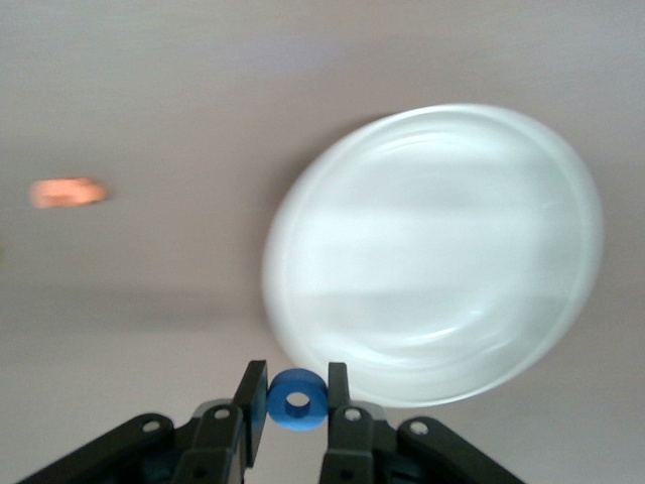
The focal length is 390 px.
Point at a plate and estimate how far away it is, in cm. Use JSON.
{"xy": [433, 253], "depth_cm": 25.3}
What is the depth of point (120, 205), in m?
0.233
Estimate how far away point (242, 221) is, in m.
0.241
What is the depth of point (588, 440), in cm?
32.6
